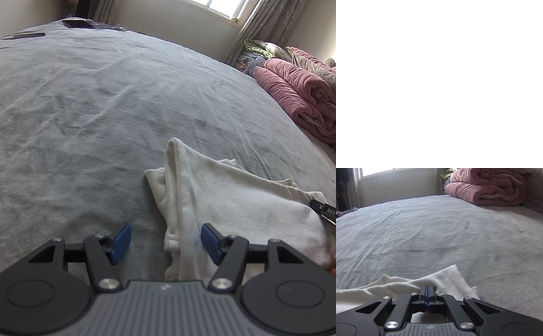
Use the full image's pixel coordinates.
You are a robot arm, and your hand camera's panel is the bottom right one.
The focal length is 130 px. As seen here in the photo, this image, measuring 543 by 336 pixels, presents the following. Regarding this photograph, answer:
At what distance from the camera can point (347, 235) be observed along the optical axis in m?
0.40

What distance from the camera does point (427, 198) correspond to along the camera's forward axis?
108.7 cm

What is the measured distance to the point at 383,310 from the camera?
69mm

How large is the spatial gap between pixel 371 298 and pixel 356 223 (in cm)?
59.1

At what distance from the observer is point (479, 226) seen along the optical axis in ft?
1.30

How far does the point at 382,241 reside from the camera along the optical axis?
327 millimetres

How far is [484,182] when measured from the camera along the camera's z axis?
711mm

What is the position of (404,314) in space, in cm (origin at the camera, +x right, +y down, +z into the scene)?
(-1.9, 3.6, 6.4)

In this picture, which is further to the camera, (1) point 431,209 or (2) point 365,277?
(1) point 431,209

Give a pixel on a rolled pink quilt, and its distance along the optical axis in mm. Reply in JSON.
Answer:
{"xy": [488, 188], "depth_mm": 710}

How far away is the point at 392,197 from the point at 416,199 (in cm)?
129.5

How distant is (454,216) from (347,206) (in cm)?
235.8

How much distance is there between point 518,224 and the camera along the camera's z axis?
1.407ft

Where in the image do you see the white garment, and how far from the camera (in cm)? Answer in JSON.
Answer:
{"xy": [387, 289], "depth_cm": 14.1}

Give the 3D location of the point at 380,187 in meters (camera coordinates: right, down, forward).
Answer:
(-1.064, -1.223, 1.955)

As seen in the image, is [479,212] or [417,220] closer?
[417,220]

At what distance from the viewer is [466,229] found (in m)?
0.38

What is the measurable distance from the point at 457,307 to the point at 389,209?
81.9cm

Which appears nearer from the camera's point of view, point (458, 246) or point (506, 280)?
point (506, 280)
